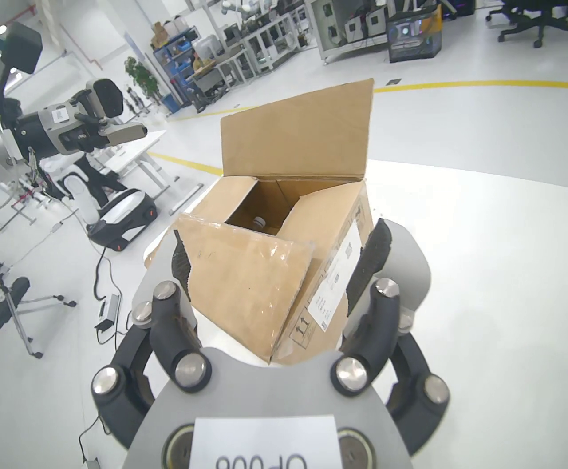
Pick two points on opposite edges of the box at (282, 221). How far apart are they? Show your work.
Actual size ≈ 33.9 cm
Edge pixels: (175, 221), (372, 221)
Size in the image = 372 - 175 = 197 px
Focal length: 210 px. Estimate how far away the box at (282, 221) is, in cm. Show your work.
Distance from the camera = focal length × actual size / size in the image = 210 × 33.9 / 197 = 36.1 cm
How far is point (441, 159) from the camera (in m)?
1.19
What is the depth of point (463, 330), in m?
0.25
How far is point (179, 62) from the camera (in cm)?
477.1
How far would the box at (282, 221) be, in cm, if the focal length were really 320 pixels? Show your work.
Distance from the camera = focal length × actual size / size in the image = 320 × 33.9 / 197 = 55.1 cm
